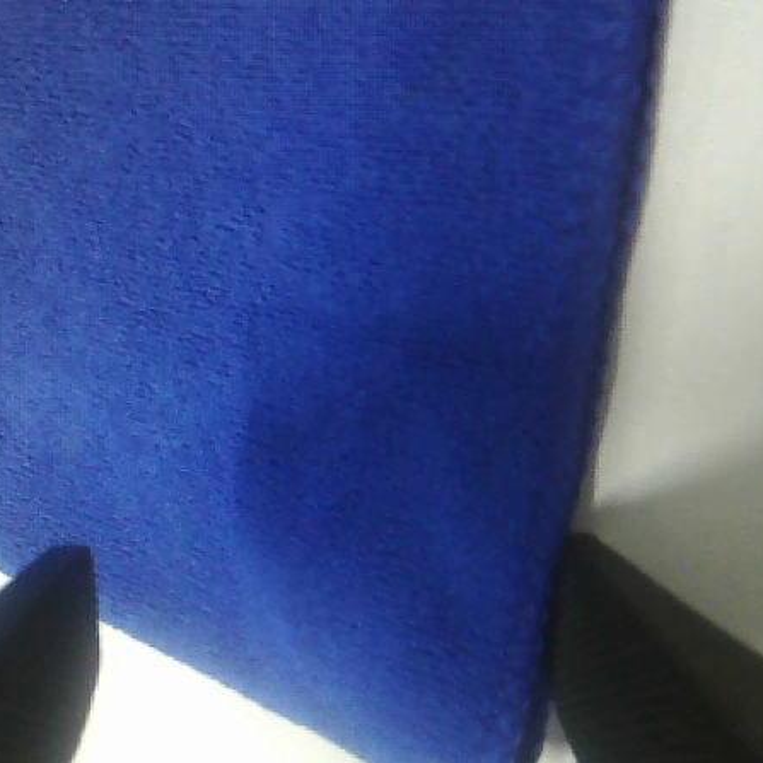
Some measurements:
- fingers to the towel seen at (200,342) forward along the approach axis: 0.02 meters
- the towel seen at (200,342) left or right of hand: left
